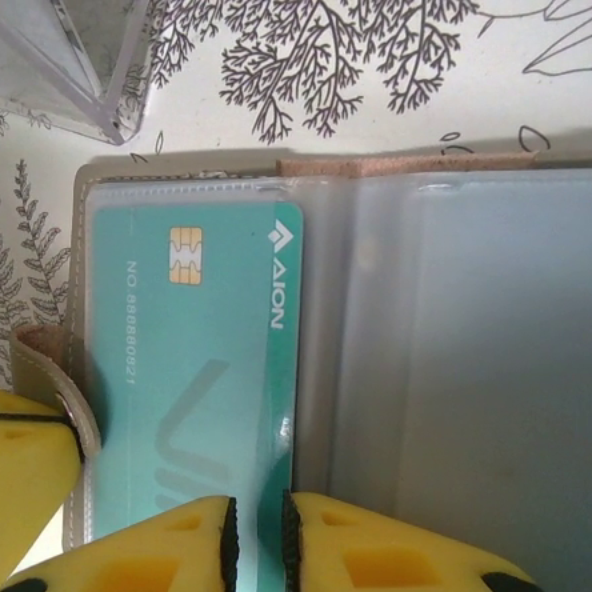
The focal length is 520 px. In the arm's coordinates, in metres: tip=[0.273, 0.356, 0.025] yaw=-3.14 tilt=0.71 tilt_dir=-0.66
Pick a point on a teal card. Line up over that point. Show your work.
Teal card: at (212, 360)
Spot straight below the gripper: (269, 513)
Offset right in the image ≈ -0.012 m
Offset up in the image ≈ 0.027 m
Image right, in the arm's axes = (cos(yaw), sin(yaw)) = (cos(-3.14), sin(-3.14)) = (-1.000, -0.002)
Image up, in the arm's axes = (-sin(yaw), cos(yaw)) = (0.002, -1.000)
Move = offset right × image right + offset up × image up = -0.012 × (-1.000, -0.002) + 0.027 × (0.002, -1.000) = (0.012, -0.027) m
New position = tip + move = (0.273, 0.356) + (0.012, -0.027) = (0.285, 0.329) m
Length of the move = √(0.012² + (-0.027)²) = 0.030 m
Lined up already (within 0.02 m)? 0.030 ≥ 0.02, so no
